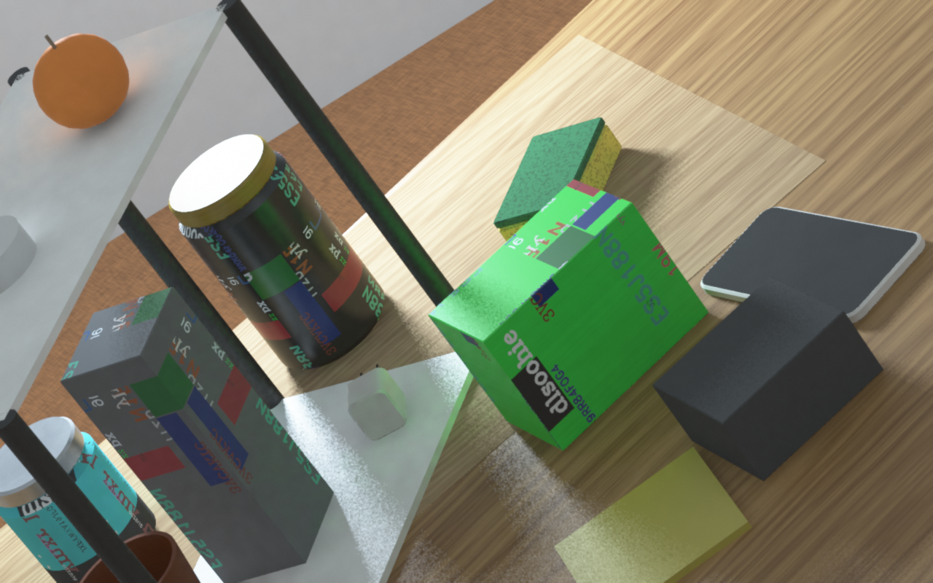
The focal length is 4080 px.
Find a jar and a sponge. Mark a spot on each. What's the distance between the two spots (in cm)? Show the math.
Jar: at (47, 518), depth ≈ 272.7 cm
Sponge: at (555, 168), depth ≈ 279.5 cm
Offset in the image plane ≈ 41.5 cm
Depth offset = 279.5 − 272.7 = 6.8 cm
Total distance = √(offset in the image plane² + depth offset²) = √(41.5² + 6.8²) = 42.1 cm
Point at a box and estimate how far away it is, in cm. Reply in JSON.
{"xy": [767, 377], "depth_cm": 241.4}
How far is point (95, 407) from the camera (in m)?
2.587
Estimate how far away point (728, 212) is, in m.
2.685
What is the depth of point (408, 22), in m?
5.230
